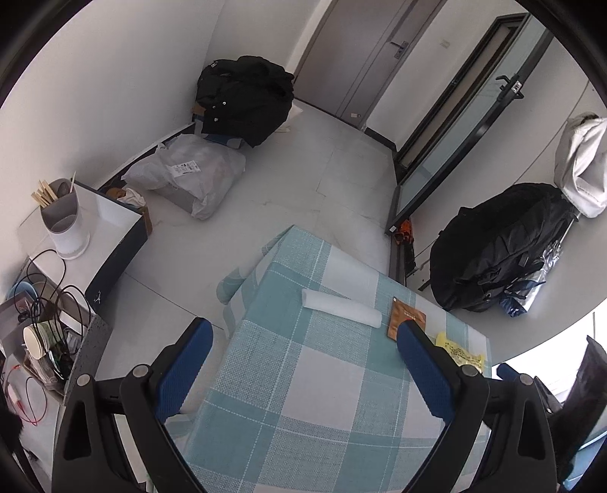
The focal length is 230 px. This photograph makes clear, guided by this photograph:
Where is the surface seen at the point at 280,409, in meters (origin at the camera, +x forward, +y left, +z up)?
(0.167, 0.019, -0.128)

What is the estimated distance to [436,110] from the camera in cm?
142.8

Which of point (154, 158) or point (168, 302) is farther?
point (154, 158)

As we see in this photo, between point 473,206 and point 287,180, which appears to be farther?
point 287,180

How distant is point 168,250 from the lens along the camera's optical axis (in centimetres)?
63.1

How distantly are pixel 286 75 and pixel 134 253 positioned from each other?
3.073ft

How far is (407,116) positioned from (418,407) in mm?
2366

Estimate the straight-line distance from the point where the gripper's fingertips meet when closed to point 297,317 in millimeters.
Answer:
96

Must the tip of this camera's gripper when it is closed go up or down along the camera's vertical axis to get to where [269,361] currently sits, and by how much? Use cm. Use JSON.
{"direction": "down", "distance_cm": 5.5}

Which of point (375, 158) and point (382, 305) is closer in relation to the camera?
point (382, 305)

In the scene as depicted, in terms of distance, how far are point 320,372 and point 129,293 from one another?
58.5cm

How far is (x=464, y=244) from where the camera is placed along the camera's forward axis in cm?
52.1

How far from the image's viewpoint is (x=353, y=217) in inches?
43.12

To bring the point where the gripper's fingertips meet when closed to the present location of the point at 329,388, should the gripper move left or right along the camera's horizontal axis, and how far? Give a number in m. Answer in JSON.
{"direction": "right", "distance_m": 0.025}

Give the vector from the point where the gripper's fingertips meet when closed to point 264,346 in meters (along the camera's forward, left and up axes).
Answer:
(0.064, 0.033, -0.043)

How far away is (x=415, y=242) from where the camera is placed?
103.1 centimetres

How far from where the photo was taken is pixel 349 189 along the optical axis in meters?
1.23

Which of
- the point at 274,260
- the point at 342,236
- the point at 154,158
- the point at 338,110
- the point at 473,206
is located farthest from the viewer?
the point at 338,110

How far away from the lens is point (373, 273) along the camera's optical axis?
297 mm

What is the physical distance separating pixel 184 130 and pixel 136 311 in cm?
83.0

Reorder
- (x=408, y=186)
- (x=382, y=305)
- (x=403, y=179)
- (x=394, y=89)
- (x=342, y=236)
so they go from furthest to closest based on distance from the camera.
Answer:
(x=394, y=89)
(x=403, y=179)
(x=408, y=186)
(x=342, y=236)
(x=382, y=305)

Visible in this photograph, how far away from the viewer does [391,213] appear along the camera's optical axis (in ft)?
3.96

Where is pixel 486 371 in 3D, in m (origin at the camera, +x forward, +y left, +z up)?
(0.285, -0.333, -0.204)

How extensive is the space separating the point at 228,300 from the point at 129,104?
0.72 meters

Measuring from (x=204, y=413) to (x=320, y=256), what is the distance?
0.21 metres

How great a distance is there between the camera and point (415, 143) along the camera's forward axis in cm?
170.5

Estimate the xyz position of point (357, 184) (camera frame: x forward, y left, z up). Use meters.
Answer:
(1.302, -0.321, 0.433)
